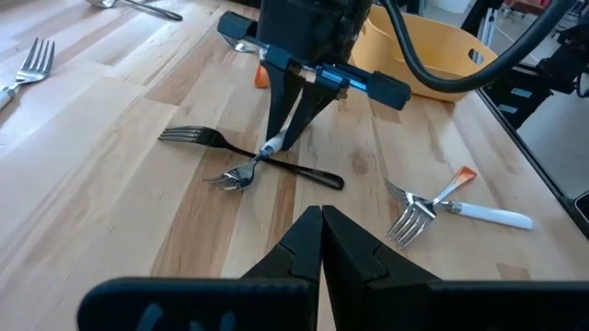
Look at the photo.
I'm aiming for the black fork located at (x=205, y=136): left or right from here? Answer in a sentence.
The black fork located at (x=205, y=136) is positioned to the gripper's left.

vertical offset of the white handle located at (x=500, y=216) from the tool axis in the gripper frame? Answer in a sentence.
For the arm to point straight at the white handle located at (x=500, y=216), its up/down shift in gripper coordinates is 3.6in down.

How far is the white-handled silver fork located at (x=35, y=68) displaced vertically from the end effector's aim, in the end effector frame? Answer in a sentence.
To line the gripper up with the white-handled silver fork located at (x=35, y=68) in its own frame, it must move 1.9in up.

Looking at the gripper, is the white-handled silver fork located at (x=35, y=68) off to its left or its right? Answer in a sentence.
To grasp the white-handled silver fork located at (x=35, y=68), the jaws have to slide left.

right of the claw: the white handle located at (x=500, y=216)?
Yes.

